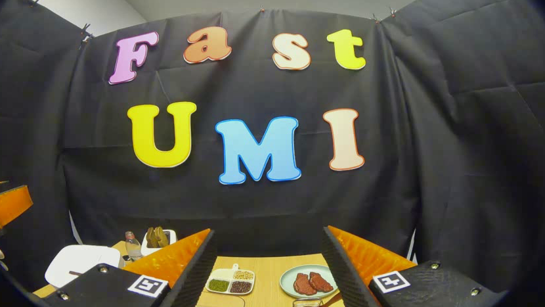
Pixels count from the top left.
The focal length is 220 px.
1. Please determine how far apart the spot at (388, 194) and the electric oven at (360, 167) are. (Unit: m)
This photo doesn't show any electric oven.
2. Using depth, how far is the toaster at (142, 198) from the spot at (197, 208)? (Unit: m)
I can't answer that: there isn't a toaster in the photo.
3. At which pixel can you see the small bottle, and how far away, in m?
(131, 244), 0.521 m
